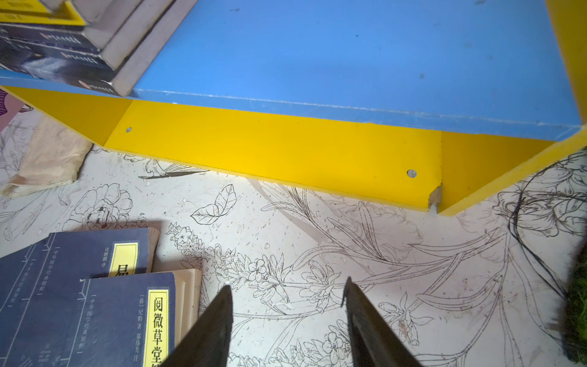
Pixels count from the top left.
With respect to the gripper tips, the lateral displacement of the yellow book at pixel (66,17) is 13 cm left.
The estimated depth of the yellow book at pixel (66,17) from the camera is 13 cm.
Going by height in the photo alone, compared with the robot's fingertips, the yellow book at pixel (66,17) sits higher.
